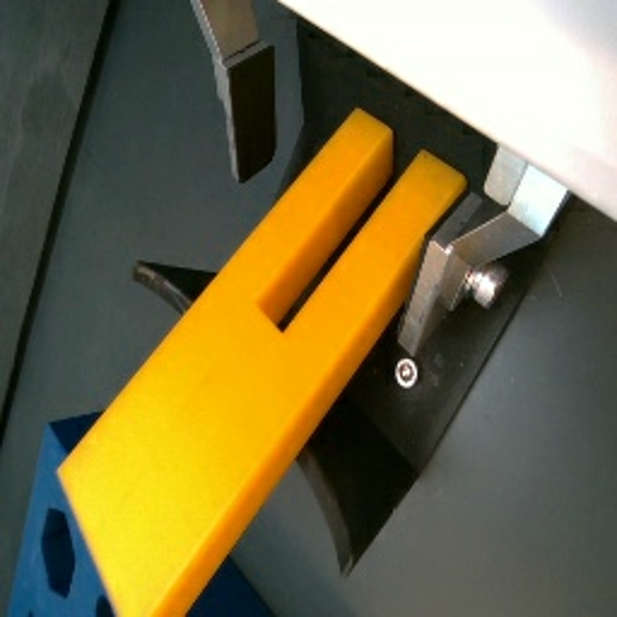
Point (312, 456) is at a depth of 13 centimeters.
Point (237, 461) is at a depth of 11 centimeters.
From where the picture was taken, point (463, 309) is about 15 centimeters away.
